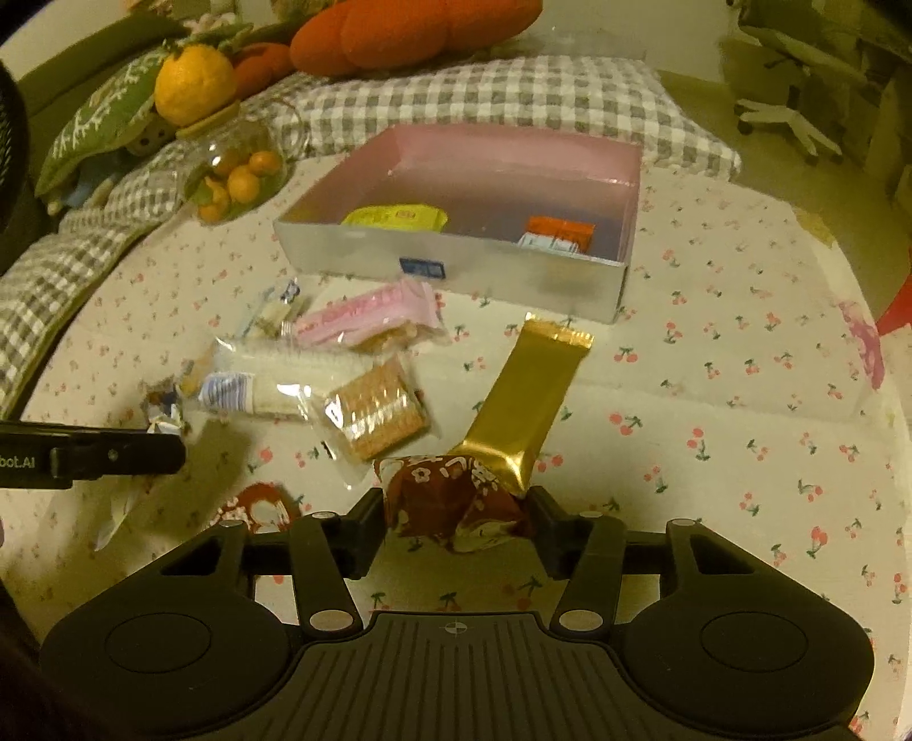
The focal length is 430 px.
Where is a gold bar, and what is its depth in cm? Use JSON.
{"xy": [508, 433], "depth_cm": 20.0}
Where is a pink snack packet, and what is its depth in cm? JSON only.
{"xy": [403, 302], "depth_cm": 23.4}
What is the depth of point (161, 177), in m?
0.424
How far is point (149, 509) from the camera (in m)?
0.208
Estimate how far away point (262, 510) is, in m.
0.190
